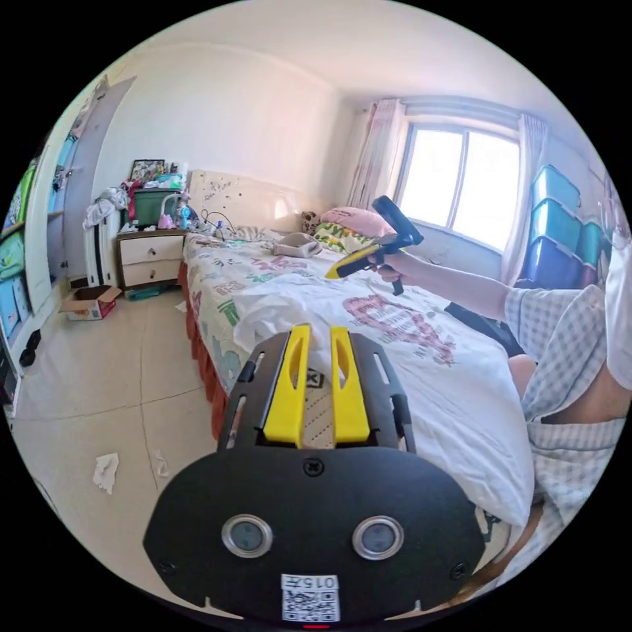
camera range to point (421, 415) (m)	0.19
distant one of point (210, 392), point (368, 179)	point (368, 179)
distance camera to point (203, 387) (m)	0.71
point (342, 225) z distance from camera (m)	2.04
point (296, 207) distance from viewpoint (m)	2.35
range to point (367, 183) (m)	2.16
